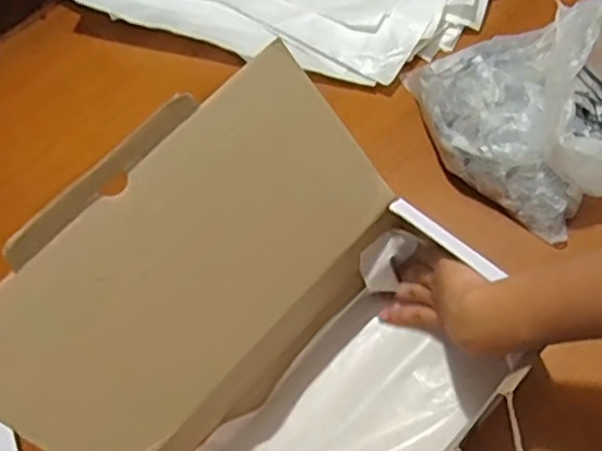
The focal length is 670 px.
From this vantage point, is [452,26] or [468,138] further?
[452,26]

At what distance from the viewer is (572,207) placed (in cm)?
55.7

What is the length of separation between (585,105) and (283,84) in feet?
0.971

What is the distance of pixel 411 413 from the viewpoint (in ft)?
1.718

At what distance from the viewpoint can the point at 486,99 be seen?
55.5cm

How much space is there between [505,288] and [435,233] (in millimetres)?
87

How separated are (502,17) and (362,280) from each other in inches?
15.76

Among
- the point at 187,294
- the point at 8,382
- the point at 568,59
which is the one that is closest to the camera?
the point at 8,382

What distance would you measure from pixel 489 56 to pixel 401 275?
209mm

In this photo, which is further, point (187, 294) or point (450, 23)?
point (450, 23)

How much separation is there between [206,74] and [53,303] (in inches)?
13.96

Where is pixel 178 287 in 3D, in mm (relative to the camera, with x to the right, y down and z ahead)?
(-77, 40, 446)

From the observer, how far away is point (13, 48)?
30.20 inches

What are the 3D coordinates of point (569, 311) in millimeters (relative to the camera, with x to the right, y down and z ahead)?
(154, 49, 365)

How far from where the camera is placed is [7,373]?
40.4cm

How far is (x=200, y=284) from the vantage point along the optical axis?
453 mm

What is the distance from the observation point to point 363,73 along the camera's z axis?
0.662 m

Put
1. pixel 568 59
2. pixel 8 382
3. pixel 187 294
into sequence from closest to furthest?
1. pixel 8 382
2. pixel 187 294
3. pixel 568 59

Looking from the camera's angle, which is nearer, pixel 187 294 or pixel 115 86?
pixel 187 294

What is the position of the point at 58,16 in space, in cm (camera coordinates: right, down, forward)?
(-25.7, -22.6, 78.1)

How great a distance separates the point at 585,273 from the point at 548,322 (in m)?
0.039

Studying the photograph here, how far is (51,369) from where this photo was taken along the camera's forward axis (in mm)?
416

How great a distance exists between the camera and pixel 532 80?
55.1 cm
